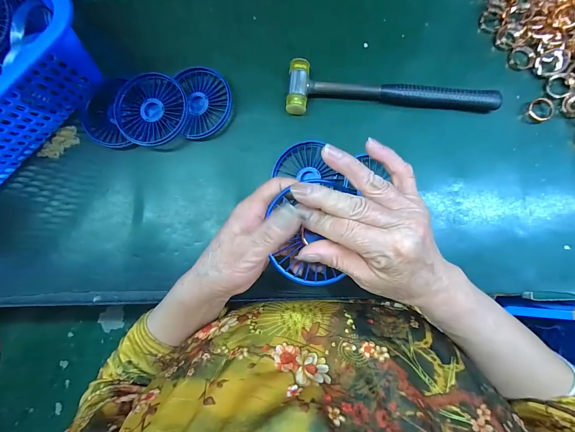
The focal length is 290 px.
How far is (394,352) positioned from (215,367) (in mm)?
140

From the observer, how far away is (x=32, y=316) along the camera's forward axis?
100.6 centimetres

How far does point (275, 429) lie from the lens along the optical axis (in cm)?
17.3

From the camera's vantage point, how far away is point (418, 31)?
35.5 cm

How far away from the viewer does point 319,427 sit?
0.172 metres

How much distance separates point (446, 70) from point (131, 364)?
477mm

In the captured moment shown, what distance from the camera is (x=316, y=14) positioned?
1.212 ft

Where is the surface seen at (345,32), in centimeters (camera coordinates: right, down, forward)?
(7.4, -23.3, 36.6)

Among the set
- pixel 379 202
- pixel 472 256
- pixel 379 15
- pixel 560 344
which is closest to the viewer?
pixel 379 202

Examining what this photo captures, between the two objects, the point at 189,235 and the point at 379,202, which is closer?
the point at 379,202

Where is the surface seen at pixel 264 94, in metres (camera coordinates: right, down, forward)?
(-0.029, -0.152, 0.361)

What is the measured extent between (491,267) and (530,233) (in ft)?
0.188

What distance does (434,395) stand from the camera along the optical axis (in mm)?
198

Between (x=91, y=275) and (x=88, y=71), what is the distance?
245 millimetres

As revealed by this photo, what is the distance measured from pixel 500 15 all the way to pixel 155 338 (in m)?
0.520

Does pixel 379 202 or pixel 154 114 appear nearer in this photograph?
pixel 379 202

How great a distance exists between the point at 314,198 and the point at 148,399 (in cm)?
19.6

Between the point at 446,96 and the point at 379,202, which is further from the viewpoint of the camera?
the point at 446,96

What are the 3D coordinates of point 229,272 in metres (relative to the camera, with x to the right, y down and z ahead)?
(-0.046, 0.044, 0.225)

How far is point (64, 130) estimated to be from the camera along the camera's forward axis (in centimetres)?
37.9

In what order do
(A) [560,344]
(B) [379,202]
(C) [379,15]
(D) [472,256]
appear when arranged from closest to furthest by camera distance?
1. (B) [379,202]
2. (D) [472,256]
3. (C) [379,15]
4. (A) [560,344]

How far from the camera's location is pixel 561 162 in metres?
0.330

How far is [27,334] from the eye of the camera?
1.007 m
